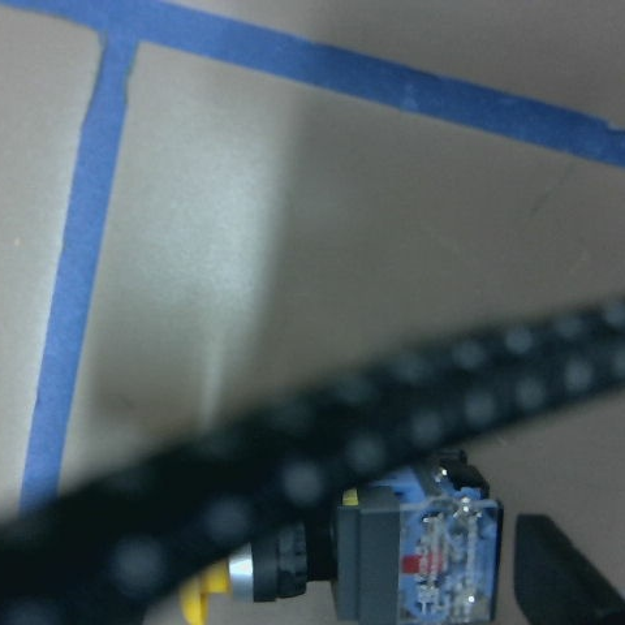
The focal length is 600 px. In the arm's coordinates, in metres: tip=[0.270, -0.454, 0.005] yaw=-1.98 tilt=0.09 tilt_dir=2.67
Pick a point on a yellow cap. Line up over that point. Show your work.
Yellow cap: pixel (212, 582)
Spot straight below the gripper: (325, 531)
Gap right in the image ≈ -0.030 m
Gap up in the image ≈ -0.010 m
Image right, in the arm's axes = (cos(yaw), sin(yaw)) = (cos(-1.98), sin(-1.98)) = (-0.398, -0.917)
Image up, in the arm's axes = (-sin(yaw), cos(yaw)) = (0.917, -0.398)
Move = gap right * image right + gap up * image up = -0.030 * (-0.398, -0.917) + (-0.010) * (0.917, -0.398) = (0.003, 0.031) m
Goal = tip + move = (0.270, -0.454) + (0.003, 0.031) = (0.273, -0.423) m
Length of the move = sqrt(0.003^2 + 0.031^2) = 0.031 m
Lined up before moving (within 0.02 m)? 0.031 >= 0.02, so no
